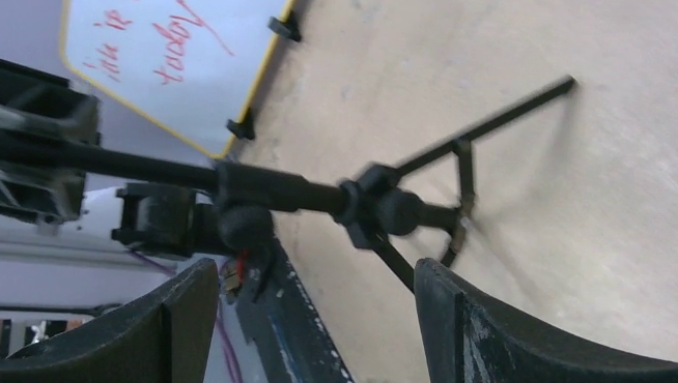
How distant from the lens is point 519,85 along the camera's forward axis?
0.26m

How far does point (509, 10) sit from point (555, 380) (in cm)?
26.3

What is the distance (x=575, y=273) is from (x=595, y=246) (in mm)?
16

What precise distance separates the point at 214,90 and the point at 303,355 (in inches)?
14.45

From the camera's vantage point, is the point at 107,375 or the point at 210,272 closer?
the point at 107,375

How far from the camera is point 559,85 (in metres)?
0.23

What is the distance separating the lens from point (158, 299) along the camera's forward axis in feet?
0.33

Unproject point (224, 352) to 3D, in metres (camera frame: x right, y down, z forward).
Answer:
(-0.149, 0.209, 0.567)

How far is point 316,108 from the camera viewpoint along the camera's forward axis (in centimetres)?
47.4

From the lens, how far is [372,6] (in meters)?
0.41

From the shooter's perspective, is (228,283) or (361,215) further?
(228,283)

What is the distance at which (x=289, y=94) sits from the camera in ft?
1.76

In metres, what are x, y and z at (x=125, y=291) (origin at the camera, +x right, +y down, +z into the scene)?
(-0.513, 0.240, 1.047)

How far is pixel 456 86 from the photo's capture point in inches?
12.00

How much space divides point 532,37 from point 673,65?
79 mm

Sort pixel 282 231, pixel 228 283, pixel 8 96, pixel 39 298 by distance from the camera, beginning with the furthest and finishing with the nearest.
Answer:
pixel 39 298, pixel 228 283, pixel 282 231, pixel 8 96

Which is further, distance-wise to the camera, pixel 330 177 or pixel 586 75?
pixel 330 177

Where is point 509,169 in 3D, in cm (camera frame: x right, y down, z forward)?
(9.5, -1.2, 25.8)

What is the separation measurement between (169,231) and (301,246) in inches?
5.74

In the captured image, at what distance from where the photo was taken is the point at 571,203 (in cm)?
22.3

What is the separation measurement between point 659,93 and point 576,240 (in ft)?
0.24

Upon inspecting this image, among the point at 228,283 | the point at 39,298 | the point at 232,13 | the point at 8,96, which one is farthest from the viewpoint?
the point at 39,298

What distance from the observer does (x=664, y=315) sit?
7.15 inches
